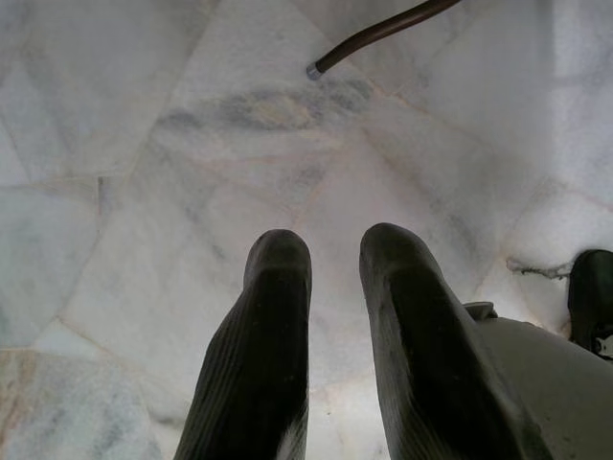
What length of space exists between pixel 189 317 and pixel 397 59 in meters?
0.579

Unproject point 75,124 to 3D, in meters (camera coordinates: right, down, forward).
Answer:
(-0.458, -0.206, 0.762)

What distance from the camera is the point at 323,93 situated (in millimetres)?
668

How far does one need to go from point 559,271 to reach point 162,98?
74.7 centimetres

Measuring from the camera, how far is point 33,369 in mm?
753

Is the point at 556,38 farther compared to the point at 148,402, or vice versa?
the point at 148,402

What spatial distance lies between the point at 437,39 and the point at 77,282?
78.6 cm

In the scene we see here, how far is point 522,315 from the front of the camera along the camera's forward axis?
0.611m

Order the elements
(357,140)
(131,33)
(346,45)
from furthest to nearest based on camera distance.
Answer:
(131,33) → (357,140) → (346,45)

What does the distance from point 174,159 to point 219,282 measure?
24.0cm

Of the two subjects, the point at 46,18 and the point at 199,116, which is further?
the point at 46,18

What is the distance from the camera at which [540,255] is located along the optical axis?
0.609 m

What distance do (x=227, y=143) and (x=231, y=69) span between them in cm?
13.4

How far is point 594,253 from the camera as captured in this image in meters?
0.596

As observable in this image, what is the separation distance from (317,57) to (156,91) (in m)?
0.308

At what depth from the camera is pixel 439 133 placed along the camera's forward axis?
0.637 metres

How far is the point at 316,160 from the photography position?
667mm

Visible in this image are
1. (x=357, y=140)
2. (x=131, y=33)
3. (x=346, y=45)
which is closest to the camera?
(x=346, y=45)

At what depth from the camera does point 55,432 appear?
29.25 inches

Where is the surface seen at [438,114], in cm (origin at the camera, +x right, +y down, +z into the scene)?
(21.6, -18.8, 63.7)

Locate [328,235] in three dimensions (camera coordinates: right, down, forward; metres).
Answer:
(0.035, 0.011, 0.662)

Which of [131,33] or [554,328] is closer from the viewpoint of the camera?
[554,328]

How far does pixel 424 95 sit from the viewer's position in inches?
25.25
